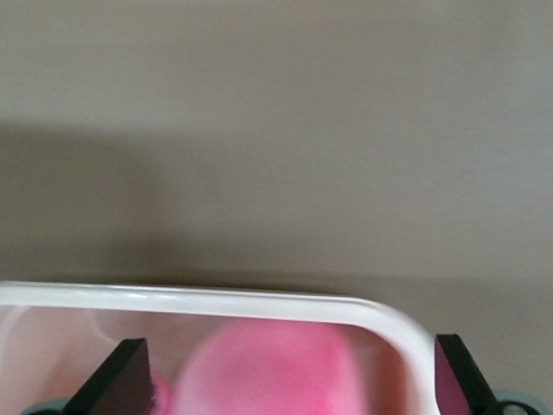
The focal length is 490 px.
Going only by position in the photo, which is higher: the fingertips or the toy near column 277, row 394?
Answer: The fingertips are higher in the photo.
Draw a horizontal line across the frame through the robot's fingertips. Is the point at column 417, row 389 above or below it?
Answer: In the frame, the point at column 417, row 389 is below the robot's fingertips.
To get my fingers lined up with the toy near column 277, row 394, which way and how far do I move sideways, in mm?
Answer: My estimate is 18 mm to the left.
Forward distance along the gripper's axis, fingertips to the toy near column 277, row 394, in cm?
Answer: 12.8 cm from the fingertips.
